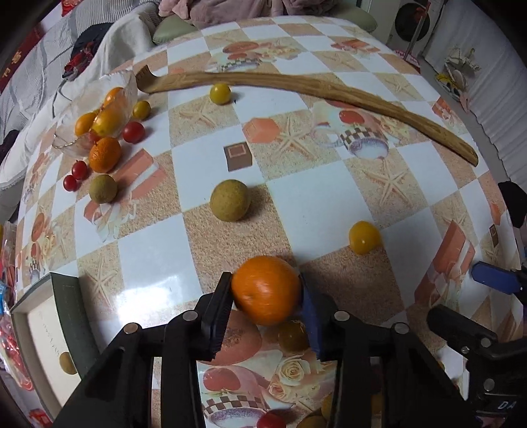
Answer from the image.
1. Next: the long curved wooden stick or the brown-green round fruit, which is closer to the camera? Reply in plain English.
Going with the brown-green round fruit.
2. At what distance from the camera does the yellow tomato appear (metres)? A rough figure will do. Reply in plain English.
0.12 m from the camera.
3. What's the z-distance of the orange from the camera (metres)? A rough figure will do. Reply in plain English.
Roughly 0.09 m from the viewpoint.
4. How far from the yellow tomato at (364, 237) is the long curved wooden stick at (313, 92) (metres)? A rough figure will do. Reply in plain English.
My estimate is 0.15 m.
